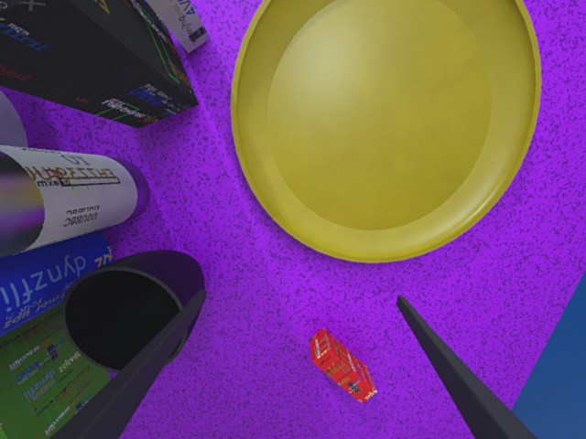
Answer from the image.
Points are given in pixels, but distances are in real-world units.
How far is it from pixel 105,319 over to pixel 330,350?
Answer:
~163 millimeters
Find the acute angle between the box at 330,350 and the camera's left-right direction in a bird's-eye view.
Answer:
~45 degrees
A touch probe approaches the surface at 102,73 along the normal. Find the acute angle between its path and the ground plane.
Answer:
~0 degrees
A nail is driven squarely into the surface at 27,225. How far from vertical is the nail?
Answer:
~90 degrees
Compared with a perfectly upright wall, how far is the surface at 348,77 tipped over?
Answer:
~90 degrees
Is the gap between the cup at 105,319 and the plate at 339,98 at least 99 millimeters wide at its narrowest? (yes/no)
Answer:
No
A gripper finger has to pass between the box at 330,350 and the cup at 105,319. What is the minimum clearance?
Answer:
~97 millimeters
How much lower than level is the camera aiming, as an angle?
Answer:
~78 degrees
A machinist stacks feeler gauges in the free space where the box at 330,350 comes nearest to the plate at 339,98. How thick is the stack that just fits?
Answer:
~72 millimeters
